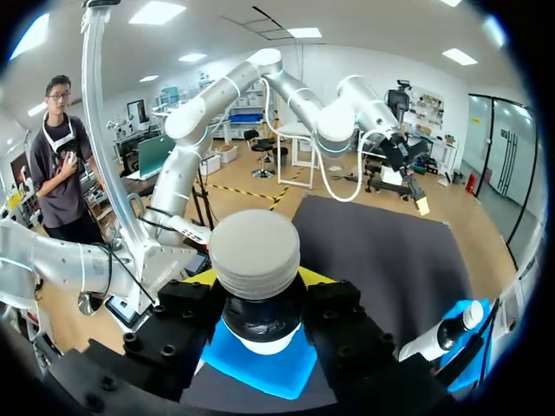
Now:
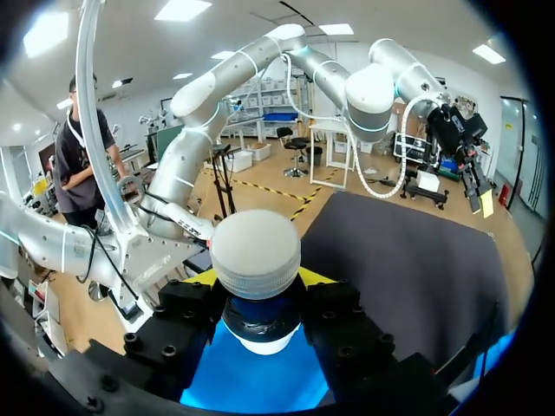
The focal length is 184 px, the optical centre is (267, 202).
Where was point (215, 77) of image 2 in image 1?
[205, 102]
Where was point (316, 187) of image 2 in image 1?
[284, 187]
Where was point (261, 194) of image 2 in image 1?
[233, 196]
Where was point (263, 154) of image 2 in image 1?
[230, 156]
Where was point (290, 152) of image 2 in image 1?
[257, 154]
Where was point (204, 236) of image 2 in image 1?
[204, 241]
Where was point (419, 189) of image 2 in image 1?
[383, 183]
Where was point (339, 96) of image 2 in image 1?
[310, 122]
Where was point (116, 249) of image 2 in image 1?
[131, 261]
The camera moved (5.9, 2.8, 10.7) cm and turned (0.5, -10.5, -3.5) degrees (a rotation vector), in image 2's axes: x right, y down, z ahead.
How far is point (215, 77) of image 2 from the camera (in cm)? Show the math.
In image 1: (205, 102)
Lens distortion: too large to triangulate
Estimated depth ≈ 37.8 cm
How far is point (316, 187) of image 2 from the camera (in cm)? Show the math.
In image 1: (284, 187)
Lens distortion: small
With the camera's turn undone = (284, 187) rotated by (-0.5, 10.5, 3.5) degrees = (320, 190)
Shift in x = 320 − 316 = 4 px, too small to triangulate
Estimated depth ≈ 215.3 cm
